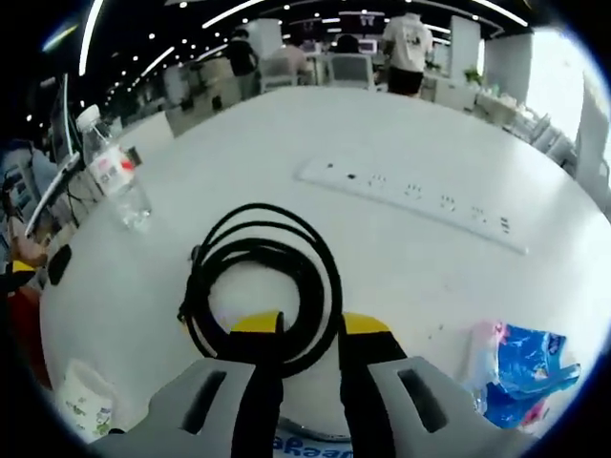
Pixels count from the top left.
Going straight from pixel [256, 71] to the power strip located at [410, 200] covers 321.5 cm.
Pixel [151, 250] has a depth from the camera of 17.1 cm.
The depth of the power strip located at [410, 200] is 18.6 cm.
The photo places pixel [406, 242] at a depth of 15.4 cm.
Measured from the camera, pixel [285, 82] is 215.2 cm away.
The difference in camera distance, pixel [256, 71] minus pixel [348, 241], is 212.3 cm.
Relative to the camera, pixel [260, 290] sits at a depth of 13.8 cm.
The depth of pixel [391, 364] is 5.9 cm.
